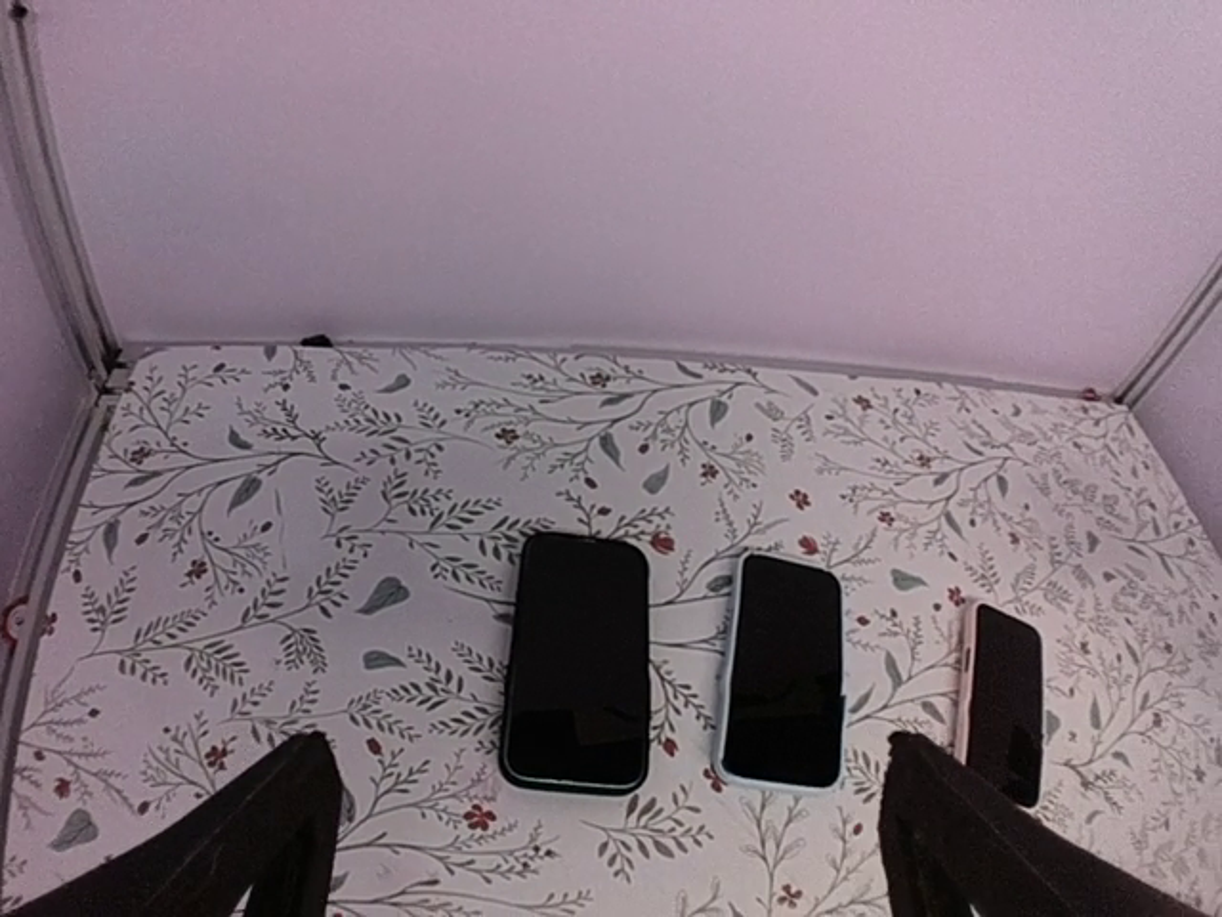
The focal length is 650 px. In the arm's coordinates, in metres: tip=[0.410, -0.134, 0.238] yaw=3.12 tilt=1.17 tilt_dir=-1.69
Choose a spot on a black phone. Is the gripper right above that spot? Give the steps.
Black phone: at (999, 730)
Where the gripper would land: (505, 872)
Error right in the image ≈ 0.310 m
Error up in the image ≈ 0.066 m
Image right, in the arm's axes = (cos(yaw), sin(yaw)) = (cos(3.12), sin(3.12)) = (-1.000, 0.022)
Image up, in the arm's axes = (-sin(yaw), cos(yaw)) = (-0.022, -1.000)
Move = error right × image right + error up × image up = 0.310 × (-1.000, 0.022) + 0.066 × (-0.022, -1.000) = (-0.311, -0.059) m
New position = tip + move = (0.410, -0.134) + (-0.311, -0.059) = (0.099, -0.193) m
Distance to move = √((-0.311)² + (-0.059)²) = 0.317 m
Lined up (within 0.02 m)? 0.317 ≥ 0.02, so no
